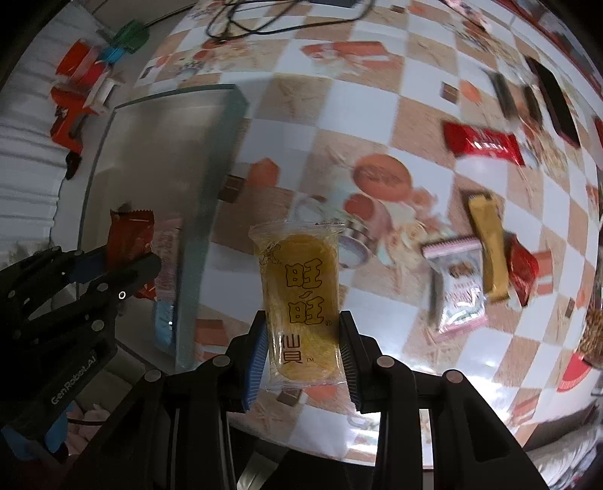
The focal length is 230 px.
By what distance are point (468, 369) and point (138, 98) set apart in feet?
1.706

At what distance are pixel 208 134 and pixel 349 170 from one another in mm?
144

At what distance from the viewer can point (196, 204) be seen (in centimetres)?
20.1

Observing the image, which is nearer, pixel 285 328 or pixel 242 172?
pixel 285 328

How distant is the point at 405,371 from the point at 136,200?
28.5 centimetres

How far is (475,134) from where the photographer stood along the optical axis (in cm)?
16.1

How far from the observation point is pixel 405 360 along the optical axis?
181 mm

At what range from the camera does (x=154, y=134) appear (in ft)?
0.673

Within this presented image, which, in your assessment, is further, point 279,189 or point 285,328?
point 279,189

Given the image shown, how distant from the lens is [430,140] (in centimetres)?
17.0

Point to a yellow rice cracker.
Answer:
(301, 297)

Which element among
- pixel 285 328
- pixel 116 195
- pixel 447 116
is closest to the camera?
pixel 285 328

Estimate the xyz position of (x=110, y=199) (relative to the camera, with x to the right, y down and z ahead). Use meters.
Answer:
(-0.249, -0.075, 0.216)

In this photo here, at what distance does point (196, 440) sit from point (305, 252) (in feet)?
0.283

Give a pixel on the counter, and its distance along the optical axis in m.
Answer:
[377,112], 0.176 m

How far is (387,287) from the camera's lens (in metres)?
0.182

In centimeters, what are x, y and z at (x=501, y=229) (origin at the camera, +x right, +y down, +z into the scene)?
(18.8, -2.7, 16.3)

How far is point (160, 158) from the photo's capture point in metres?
0.205

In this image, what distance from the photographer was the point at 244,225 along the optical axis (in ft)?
0.641
